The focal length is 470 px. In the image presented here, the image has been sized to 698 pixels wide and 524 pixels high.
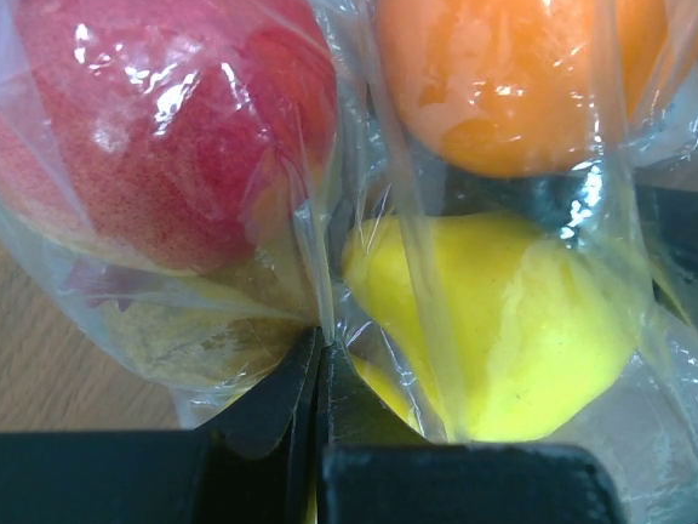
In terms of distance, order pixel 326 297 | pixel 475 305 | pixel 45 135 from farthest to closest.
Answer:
pixel 326 297
pixel 475 305
pixel 45 135

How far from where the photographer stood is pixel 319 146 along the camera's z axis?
0.452 feet

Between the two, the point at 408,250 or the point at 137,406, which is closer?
the point at 408,250

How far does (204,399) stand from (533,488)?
171 millimetres

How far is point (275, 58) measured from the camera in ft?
0.40

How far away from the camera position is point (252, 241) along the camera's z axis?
0.14 meters

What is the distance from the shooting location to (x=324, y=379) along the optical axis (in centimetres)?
10.3

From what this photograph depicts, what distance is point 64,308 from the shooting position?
0.17 m

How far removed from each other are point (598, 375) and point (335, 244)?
0.305ft

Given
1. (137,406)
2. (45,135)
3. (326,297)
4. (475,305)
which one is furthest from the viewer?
(137,406)

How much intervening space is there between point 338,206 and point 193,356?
0.239 feet

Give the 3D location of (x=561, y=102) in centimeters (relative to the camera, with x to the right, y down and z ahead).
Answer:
(5.9, -4.4, 13.0)

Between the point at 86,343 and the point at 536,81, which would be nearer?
the point at 536,81

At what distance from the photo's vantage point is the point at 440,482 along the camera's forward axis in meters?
0.03

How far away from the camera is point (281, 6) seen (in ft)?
0.40

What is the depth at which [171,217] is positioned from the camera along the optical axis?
0.409 ft

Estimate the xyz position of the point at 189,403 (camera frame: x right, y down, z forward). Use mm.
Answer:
(-63, 56, 187)

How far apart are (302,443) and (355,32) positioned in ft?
0.41

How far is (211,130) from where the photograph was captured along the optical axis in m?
0.12

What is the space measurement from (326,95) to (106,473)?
0.390ft

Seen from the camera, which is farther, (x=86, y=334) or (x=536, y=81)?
(x=86, y=334)

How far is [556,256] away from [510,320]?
0.02 metres

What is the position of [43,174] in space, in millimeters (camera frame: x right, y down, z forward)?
(-78, -22, 119)
